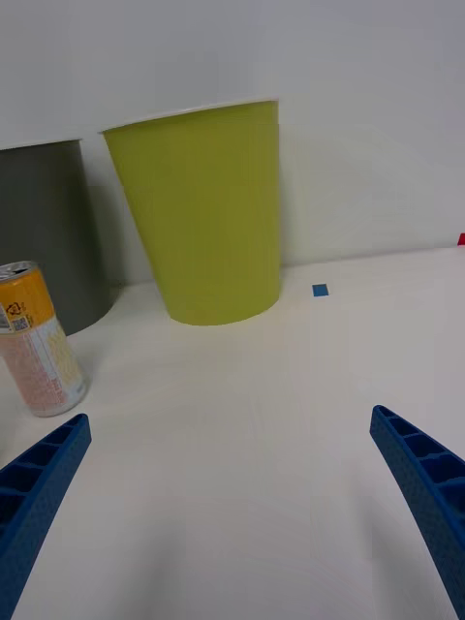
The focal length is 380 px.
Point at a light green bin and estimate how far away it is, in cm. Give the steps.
Position in the image: (205, 207)
Edges: (189, 113), (231, 322)
Apparent size = √((231 - 189)² + (322 - 113)²) = 213 px
True size ≈ 22.6 cm
Depth = focal length × true size / apparent size = 380 × 22.6 / 213 = 40.3 cm
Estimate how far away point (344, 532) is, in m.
0.211
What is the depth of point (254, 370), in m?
0.362
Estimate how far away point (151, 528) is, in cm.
23.1
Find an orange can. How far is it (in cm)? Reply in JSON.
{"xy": [31, 339], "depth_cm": 30.9}
